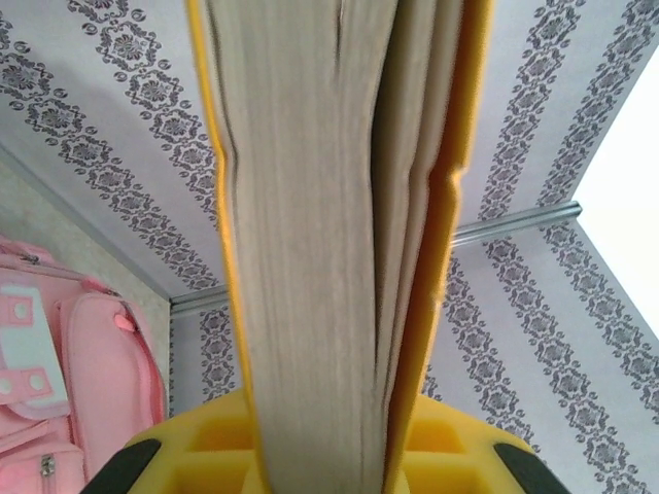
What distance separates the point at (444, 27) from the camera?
About 0.048 metres
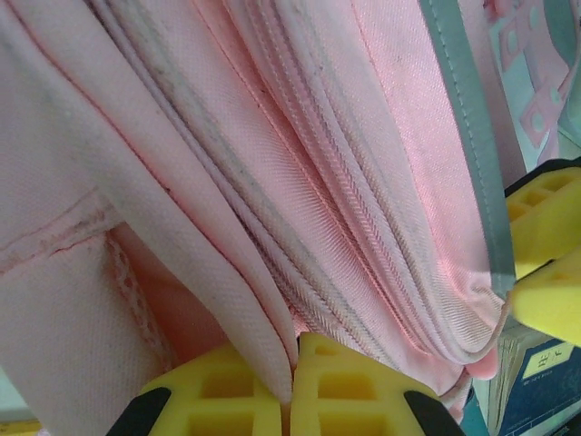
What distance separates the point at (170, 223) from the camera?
About 0.068 metres
